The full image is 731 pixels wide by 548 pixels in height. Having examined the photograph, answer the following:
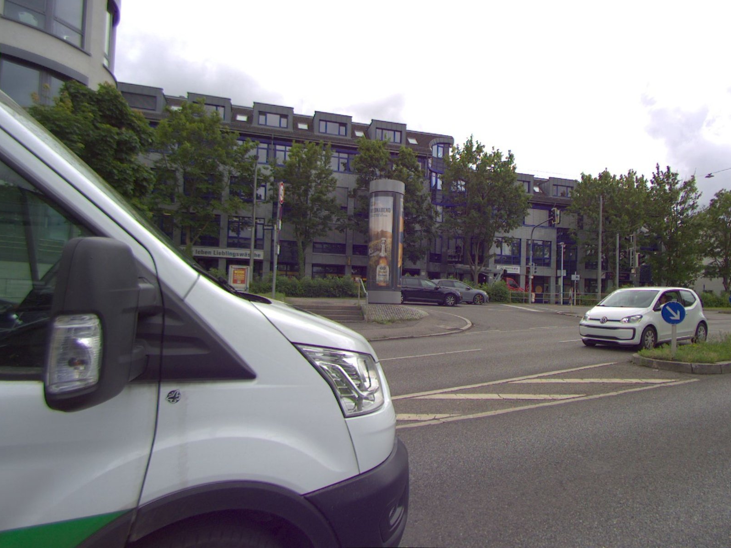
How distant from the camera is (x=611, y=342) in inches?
421

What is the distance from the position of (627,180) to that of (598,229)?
6185mm

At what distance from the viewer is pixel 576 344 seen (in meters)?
10.6

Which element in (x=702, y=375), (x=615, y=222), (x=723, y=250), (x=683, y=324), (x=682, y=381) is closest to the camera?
(x=682, y=381)

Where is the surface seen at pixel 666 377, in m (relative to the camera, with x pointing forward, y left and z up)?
(6.53, -4.58, -1.52)

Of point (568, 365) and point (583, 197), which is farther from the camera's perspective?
point (583, 197)

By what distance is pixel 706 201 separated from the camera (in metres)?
49.3

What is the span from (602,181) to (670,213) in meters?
9.23

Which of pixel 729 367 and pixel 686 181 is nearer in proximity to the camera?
pixel 729 367

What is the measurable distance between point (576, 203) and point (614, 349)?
3896 cm

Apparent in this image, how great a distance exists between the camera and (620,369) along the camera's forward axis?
23.9 ft

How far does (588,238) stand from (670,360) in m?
46.1

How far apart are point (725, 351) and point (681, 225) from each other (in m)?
47.1

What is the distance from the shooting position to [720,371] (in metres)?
6.98

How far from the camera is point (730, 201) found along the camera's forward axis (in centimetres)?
4600

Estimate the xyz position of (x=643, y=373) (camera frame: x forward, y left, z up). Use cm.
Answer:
(699, -450, -155)

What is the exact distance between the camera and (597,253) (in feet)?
143

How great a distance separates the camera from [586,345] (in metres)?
10.4

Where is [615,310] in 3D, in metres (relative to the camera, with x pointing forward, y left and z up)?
(10.68, -6.17, -0.87)

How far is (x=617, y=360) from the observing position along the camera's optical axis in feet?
26.3

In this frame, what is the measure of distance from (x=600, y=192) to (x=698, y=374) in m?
42.8

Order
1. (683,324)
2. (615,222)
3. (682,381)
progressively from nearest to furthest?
(682,381)
(683,324)
(615,222)

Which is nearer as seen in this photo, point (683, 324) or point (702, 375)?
point (702, 375)
